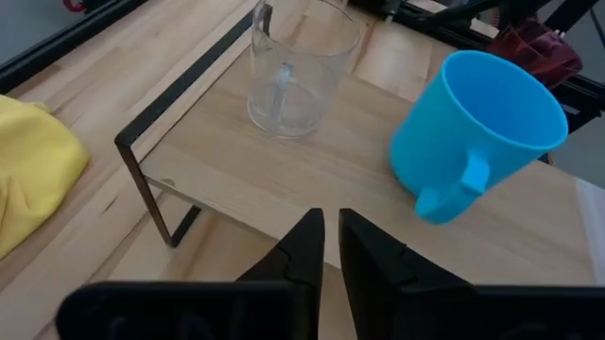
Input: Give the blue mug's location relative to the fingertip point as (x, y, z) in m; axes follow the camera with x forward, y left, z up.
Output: 0.136, -0.127, 0.076
